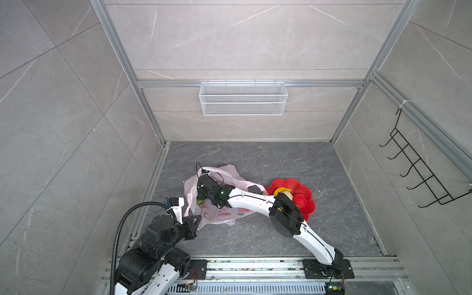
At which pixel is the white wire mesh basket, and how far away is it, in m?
(267, 100), 0.906 m
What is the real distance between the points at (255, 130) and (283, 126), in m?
0.186
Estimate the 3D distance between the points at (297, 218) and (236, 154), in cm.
64.1
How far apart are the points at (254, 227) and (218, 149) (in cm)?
54.8
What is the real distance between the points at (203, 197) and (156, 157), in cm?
59.3
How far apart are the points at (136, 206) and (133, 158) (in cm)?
53.5
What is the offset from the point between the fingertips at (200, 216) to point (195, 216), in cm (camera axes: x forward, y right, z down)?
-2.9, -1.1, -1.0
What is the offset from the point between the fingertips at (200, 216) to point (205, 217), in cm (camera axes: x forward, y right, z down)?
6.6, 0.5, 2.6
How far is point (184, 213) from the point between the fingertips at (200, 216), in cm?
7.2
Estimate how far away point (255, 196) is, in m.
0.624
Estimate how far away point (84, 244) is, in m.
0.657
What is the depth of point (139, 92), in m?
0.949
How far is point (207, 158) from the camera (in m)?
1.142
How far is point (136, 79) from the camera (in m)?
0.915
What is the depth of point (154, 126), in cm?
112.8
